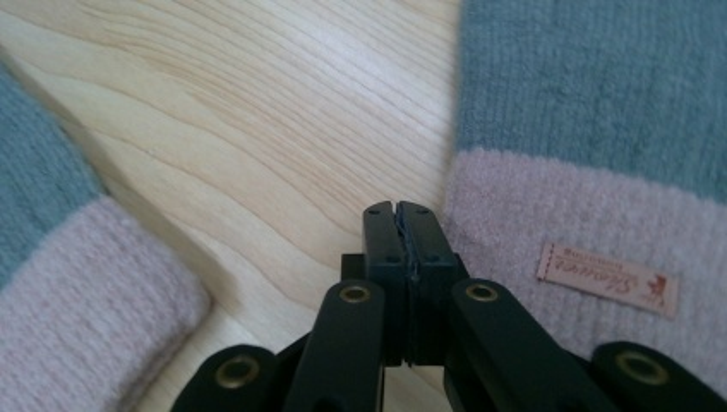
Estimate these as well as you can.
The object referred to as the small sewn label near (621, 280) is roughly 0.033 metres long.
